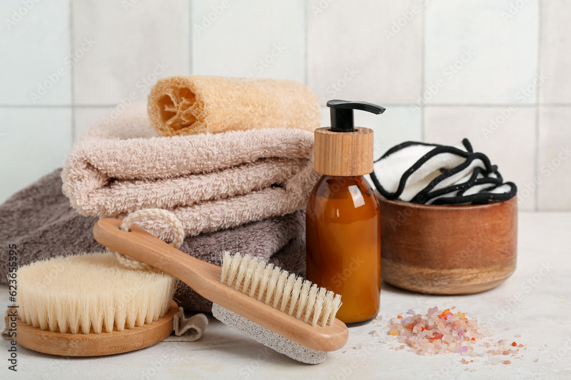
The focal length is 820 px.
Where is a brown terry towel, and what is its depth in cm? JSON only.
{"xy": [189, 174], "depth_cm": 65.0}
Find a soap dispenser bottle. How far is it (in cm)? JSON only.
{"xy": [345, 214], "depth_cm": 61.4}
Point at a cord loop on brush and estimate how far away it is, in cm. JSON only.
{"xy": [150, 214], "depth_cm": 61.2}
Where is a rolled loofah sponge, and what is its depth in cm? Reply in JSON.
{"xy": [230, 104], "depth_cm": 64.5}
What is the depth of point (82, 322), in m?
0.56
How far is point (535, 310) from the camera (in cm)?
66.0
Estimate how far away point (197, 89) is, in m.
0.63
